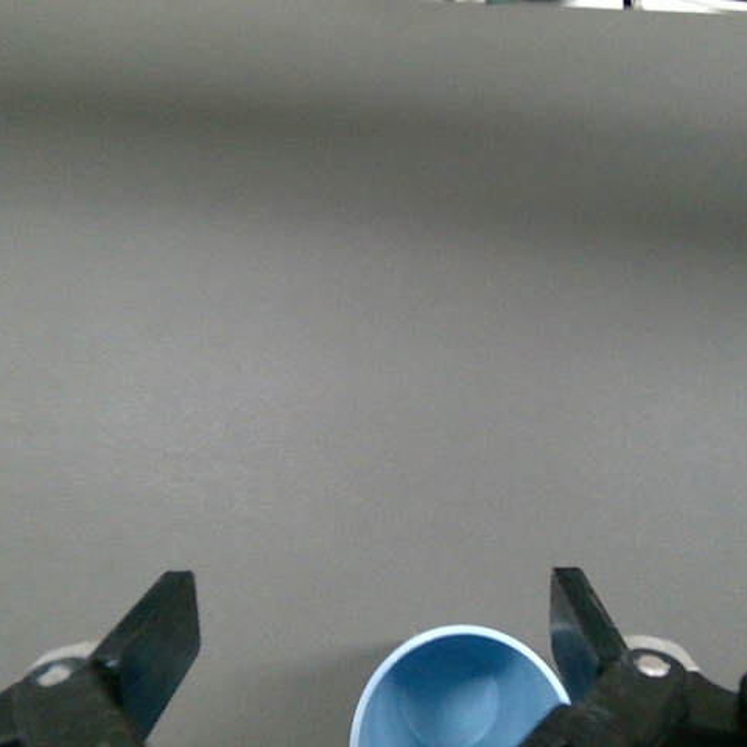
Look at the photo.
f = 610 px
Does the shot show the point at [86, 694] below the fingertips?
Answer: Yes.
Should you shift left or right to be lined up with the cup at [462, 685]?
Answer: Right.
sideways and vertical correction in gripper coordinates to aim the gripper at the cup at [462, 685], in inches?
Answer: Right by 1.3 in, then down by 3.9 in.
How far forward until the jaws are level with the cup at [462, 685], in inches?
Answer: 4.8 in.
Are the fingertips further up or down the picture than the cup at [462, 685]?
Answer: Up.
